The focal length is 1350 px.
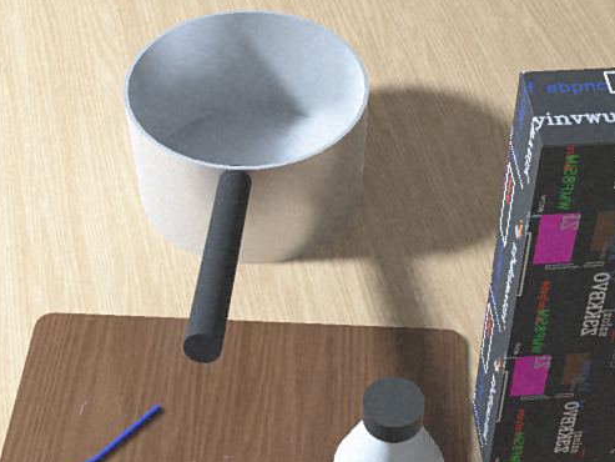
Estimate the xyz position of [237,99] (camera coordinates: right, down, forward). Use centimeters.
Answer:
(-5.4, -10.2, 105.7)

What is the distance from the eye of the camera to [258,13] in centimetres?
100.0

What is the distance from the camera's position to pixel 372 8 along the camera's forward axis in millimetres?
1159

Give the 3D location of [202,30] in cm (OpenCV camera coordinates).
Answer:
(-7.7, -14.7, 100.2)

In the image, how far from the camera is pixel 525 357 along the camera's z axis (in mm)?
742

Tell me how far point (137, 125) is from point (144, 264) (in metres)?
0.103

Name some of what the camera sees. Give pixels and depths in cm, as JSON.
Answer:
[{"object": "pot", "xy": [245, 117], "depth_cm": 105.6}]

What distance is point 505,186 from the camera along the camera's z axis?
71.5 cm

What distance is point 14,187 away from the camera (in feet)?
3.312

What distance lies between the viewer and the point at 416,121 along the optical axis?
105.9 centimetres

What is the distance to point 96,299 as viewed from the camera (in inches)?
36.79

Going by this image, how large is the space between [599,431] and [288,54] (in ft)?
1.263

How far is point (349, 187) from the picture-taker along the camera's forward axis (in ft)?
3.141
